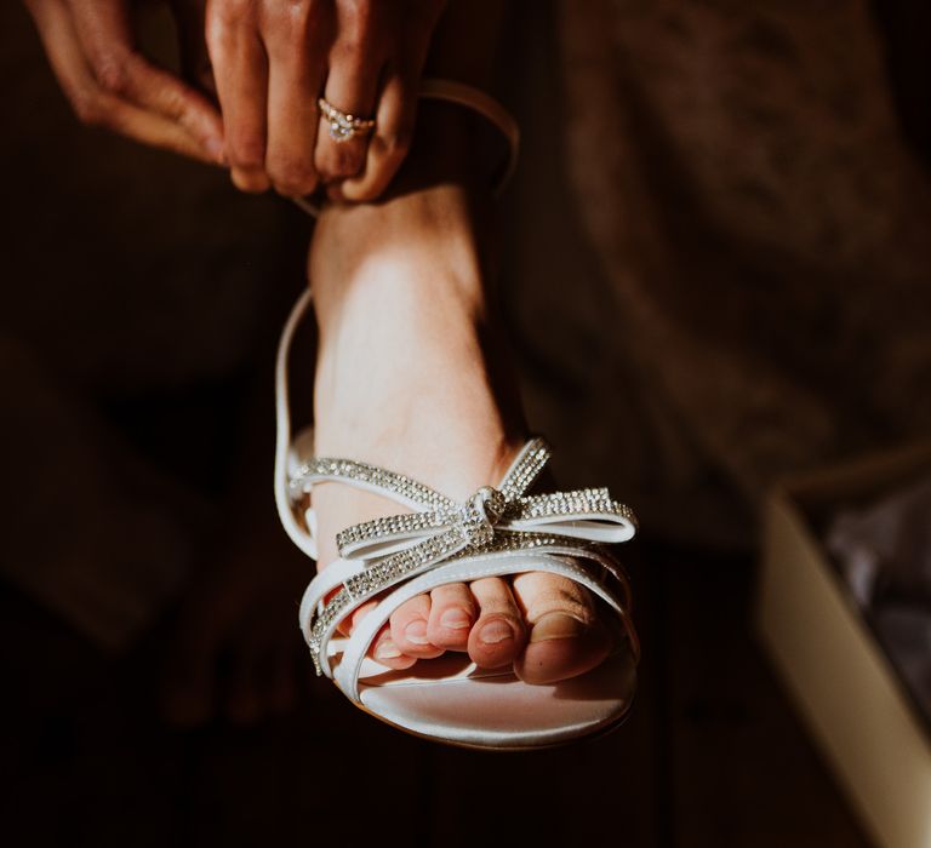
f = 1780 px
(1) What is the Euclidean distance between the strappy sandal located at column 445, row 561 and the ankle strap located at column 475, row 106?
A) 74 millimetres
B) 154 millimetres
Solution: B
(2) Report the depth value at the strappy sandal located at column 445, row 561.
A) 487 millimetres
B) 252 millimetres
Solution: A
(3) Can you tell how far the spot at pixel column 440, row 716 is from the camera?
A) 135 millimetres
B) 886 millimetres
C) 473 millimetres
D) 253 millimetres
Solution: C
